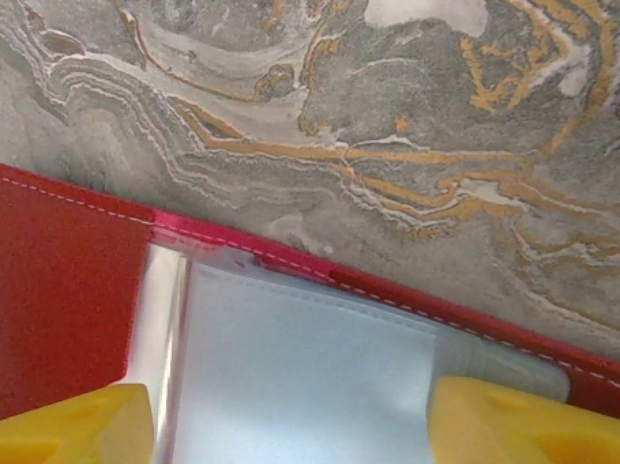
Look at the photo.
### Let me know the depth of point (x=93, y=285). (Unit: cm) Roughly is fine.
13 cm

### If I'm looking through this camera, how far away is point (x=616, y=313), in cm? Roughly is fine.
9 cm

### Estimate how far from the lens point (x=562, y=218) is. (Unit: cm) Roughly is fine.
9 cm

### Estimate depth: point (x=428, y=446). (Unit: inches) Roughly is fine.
4 in

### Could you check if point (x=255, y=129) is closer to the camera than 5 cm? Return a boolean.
false

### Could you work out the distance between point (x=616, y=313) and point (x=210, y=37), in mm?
92 mm

